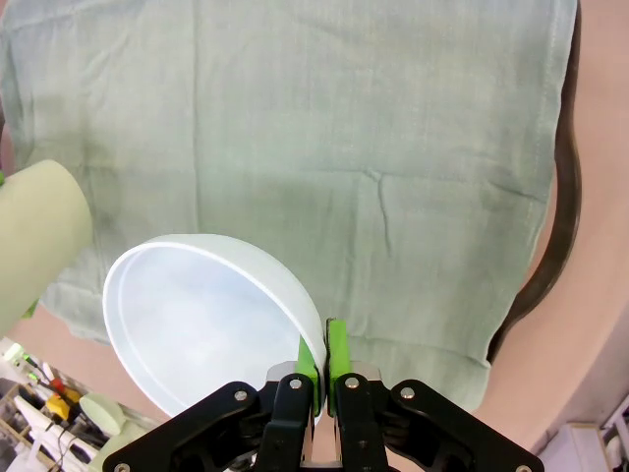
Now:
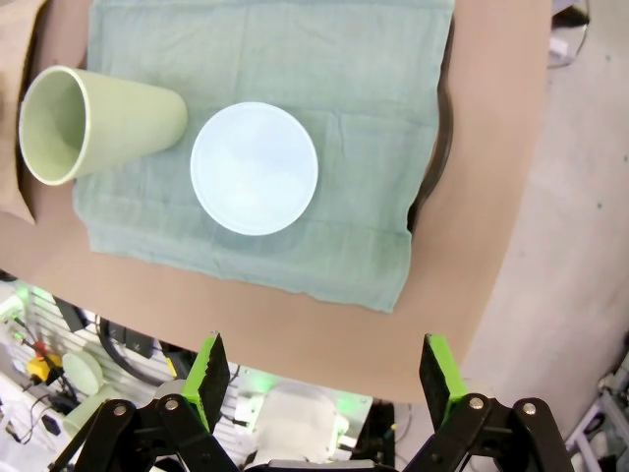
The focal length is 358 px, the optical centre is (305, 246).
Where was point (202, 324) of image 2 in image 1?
hidden
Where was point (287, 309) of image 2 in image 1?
hidden
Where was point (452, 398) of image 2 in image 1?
on the gripper
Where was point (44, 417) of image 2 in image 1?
[72, 447]
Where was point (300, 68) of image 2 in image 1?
[300, 94]
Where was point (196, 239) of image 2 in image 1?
hidden
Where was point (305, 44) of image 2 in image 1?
[305, 47]
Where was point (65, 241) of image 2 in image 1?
[45, 311]
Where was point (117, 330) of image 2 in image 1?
hidden
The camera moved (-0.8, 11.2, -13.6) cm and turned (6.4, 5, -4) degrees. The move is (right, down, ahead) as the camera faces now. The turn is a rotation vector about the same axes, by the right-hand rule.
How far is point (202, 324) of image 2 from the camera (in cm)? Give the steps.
In image 1: hidden, so can't triangulate
Depth ≈ 45.4 cm
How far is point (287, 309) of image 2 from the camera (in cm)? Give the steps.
In image 1: hidden, so can't triangulate
Depth ≈ 41.0 cm
